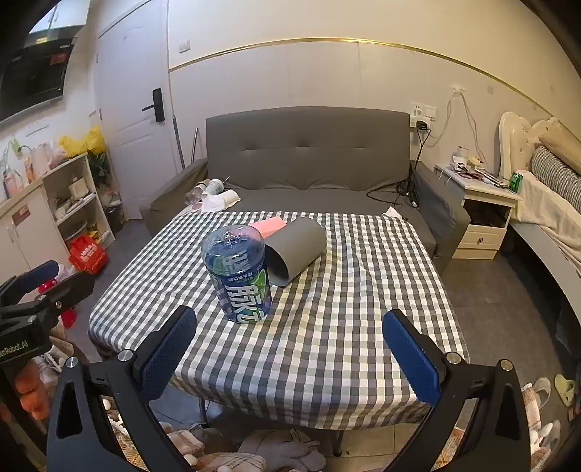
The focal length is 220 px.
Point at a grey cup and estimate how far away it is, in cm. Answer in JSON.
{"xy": [296, 249], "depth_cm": 30.3}
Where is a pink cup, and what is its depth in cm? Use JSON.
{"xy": [268, 223], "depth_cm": 37.3}
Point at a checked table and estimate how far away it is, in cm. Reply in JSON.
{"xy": [345, 309], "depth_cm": 28.0}
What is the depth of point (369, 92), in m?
0.968
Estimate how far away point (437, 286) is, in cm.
29.2
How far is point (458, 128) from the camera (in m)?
0.937
